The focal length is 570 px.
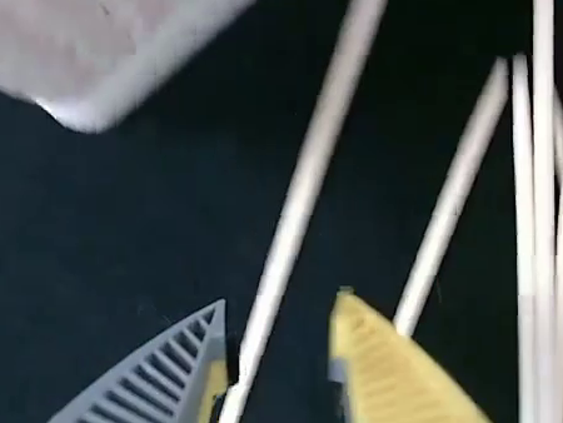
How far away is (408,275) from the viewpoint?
0.190 metres

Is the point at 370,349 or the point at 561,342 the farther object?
the point at 561,342

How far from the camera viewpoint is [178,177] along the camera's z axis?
0.653 feet

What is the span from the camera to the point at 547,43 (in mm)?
182

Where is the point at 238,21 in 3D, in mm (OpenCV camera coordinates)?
(-15, -65, 197)

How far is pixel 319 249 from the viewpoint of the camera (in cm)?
19.3

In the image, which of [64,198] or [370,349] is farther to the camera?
[64,198]

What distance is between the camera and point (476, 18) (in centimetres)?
18.7

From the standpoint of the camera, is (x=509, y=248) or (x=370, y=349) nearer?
(x=370, y=349)

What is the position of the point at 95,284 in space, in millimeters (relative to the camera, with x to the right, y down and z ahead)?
(-67, 26, 203)

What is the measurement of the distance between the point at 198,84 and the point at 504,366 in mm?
139

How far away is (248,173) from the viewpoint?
0.644 ft

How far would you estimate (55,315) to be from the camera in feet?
0.672

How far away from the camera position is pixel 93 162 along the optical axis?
20.3cm

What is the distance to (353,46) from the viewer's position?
19.2 centimetres

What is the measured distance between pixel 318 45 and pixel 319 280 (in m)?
0.079

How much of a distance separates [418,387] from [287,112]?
4.63 inches

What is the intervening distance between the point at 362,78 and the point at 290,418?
0.119 metres

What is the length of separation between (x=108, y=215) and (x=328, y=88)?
0.089m

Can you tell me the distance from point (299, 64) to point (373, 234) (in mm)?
63

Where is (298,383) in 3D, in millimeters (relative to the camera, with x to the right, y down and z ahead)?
(6, 59, 195)
